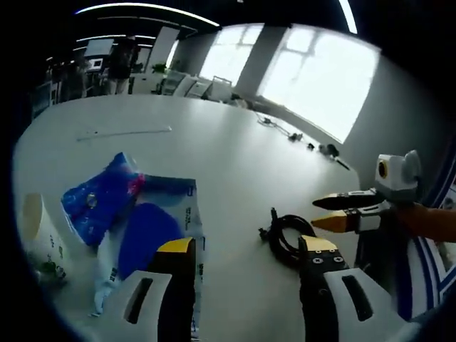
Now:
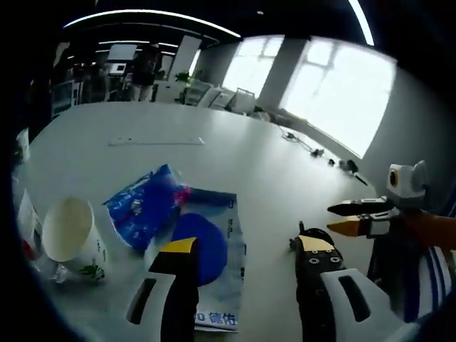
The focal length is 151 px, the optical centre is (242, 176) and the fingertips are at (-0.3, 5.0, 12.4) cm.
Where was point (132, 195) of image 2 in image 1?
[86, 188]
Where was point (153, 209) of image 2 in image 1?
[108, 201]
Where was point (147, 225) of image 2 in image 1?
[101, 219]
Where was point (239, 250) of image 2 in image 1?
[197, 243]
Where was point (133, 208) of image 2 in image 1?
[89, 201]
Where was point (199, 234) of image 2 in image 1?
[156, 226]
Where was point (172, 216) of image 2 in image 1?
[127, 207]
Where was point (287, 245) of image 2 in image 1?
[257, 235]
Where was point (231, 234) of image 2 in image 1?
[189, 225]
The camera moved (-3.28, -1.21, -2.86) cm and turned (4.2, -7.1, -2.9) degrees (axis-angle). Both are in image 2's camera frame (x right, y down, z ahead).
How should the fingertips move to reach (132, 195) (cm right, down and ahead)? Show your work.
Match in image 1: (86, 188)
Lens distortion: too large to triangulate
Depth by eye ~ 16.3 cm
Right of the camera ~ -15.0 cm
Down from the camera ~ 2.7 cm
From the fingertips = (right, down, depth) - fingertips = (-15.0, 2.7, 16.3) - (-0.3, 5.0, 12.4) = (-14.7, -2.3, 3.9) cm
Between the fingers? no
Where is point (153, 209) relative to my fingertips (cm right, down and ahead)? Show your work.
Match in image 1: (108, 201)
Lens distortion: too large to triangulate
Depth by eye ~ 18.1 cm
Right of the camera ~ -12.5 cm
Down from the camera ~ 4.6 cm
From the fingertips = (right, down, depth) - fingertips = (-12.5, 4.6, 18.1) - (-0.3, 5.0, 12.4) = (-12.2, -0.4, 5.7) cm
Between the fingers? no
